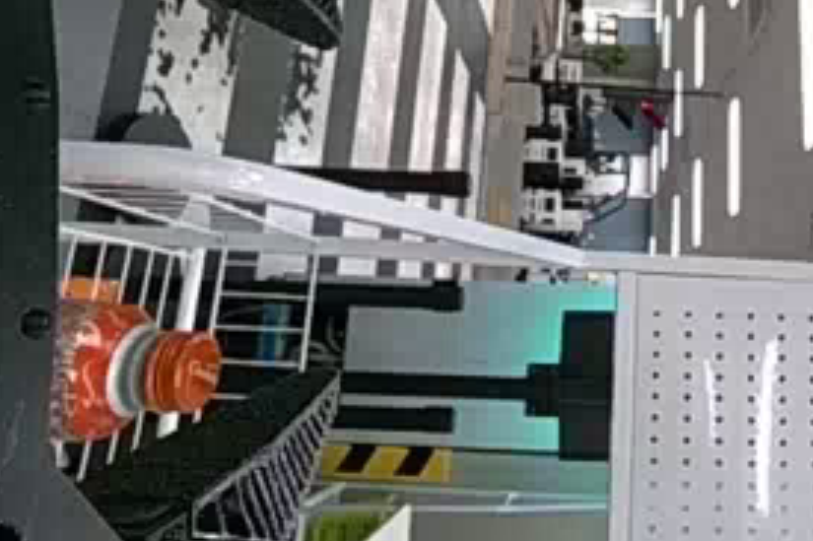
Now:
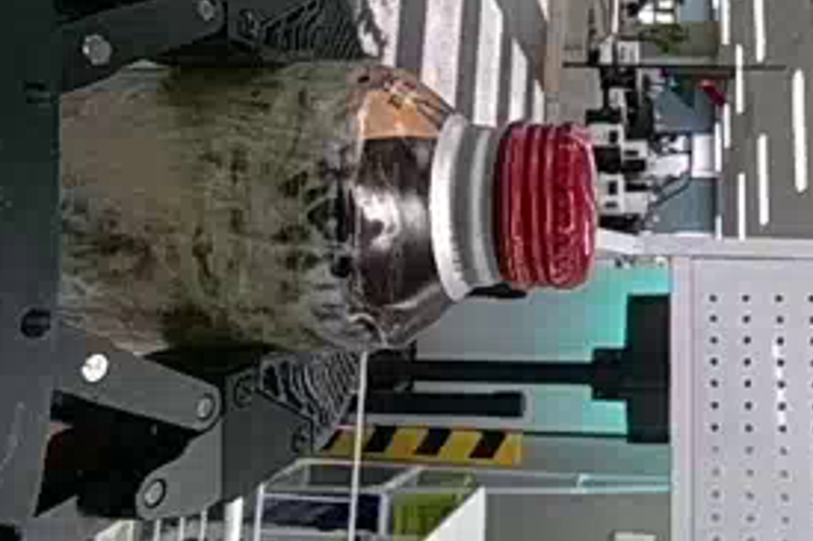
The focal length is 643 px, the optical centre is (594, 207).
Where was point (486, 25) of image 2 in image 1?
[429, 35]
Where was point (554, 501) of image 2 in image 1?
[481, 519]
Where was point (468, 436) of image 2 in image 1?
[394, 452]
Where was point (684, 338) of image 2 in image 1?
[628, 351]
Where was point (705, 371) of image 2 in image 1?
[647, 384]
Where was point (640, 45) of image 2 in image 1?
[582, 65]
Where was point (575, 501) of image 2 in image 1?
[502, 519]
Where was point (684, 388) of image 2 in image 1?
[626, 401]
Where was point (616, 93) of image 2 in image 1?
[556, 110]
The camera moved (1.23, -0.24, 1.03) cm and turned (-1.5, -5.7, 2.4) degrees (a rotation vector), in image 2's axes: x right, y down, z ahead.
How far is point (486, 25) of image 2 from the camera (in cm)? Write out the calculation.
In image 1: (429, 35)
Lens distortion: small
Without the rotation = (429, 35) rotated by (1.5, 5.7, -2.4) degrees = (488, 26)
Parallax in x = 488 - 486 = 2 px, too small to triangulate
Depth by eye: about 457.2 cm
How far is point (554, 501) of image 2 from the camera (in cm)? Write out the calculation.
In image 1: (481, 519)
Lens distortion: small
Without the rotation = (481, 519) rotated by (1.5, 5.7, -2.4) degrees = (559, 498)
Parallax in x = 559 - 554 = 5 px, too small to triangulate
Depth by eye: about 209.1 cm
